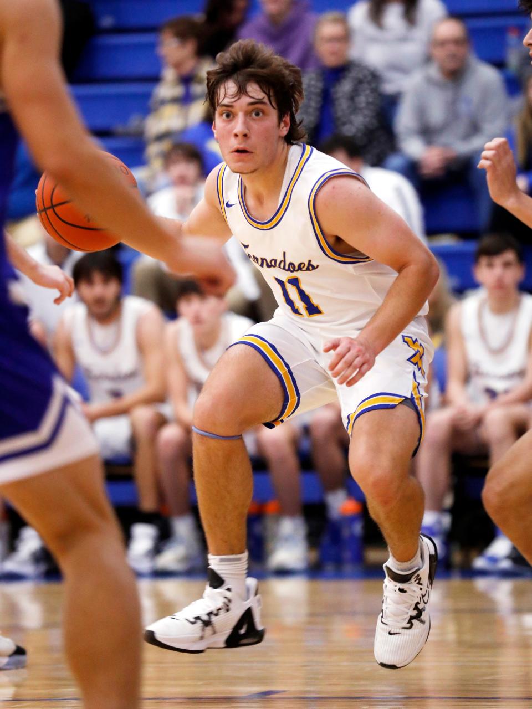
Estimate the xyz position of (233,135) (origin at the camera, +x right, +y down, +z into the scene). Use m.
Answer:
(-0.10, -0.68, 6.97)

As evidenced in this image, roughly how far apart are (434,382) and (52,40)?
956 cm

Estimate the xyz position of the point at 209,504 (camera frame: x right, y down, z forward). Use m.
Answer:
(-0.18, 0.47, 7.06)

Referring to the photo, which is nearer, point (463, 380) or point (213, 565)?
point (213, 565)

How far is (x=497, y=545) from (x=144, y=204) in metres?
8.36

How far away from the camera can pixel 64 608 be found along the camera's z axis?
4.22m

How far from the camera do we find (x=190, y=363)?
13922mm

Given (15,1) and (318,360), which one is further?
(318,360)

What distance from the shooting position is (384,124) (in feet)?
54.3

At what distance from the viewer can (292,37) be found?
17406 mm

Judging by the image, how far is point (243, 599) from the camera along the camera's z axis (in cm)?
705

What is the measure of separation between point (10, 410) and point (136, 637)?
1.60 ft

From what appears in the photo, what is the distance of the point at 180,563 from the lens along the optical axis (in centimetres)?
1311

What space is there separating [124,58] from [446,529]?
9026 mm

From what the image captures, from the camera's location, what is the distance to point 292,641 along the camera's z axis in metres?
8.27

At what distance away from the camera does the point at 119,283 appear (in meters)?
14.0

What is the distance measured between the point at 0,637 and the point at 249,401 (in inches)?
44.1

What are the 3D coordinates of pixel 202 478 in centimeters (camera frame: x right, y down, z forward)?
(-20, 39, 709)

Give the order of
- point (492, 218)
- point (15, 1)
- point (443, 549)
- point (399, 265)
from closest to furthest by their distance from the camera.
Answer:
point (15, 1) < point (399, 265) < point (443, 549) < point (492, 218)

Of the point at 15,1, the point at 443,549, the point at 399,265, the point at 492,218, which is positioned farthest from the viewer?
the point at 492,218

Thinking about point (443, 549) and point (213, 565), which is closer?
point (213, 565)

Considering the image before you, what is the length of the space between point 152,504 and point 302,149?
6.60 meters

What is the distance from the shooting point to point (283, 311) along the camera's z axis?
25.1 ft
